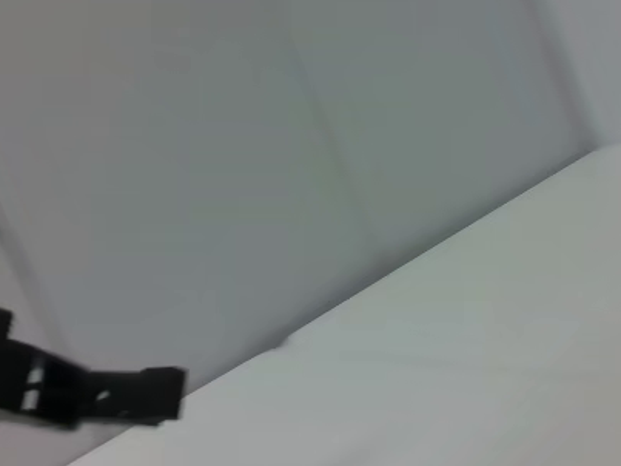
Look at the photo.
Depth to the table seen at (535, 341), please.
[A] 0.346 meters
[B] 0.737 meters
[B] 0.737 meters
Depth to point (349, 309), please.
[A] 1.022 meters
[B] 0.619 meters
[A] 1.022 meters
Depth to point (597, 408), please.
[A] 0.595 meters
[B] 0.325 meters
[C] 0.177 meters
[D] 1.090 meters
[A] 0.595 meters
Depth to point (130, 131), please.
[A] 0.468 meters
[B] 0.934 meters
[B] 0.934 meters
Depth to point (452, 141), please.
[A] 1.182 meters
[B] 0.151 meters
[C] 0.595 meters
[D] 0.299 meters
[A] 1.182 meters
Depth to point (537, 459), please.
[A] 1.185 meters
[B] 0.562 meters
[B] 0.562 meters
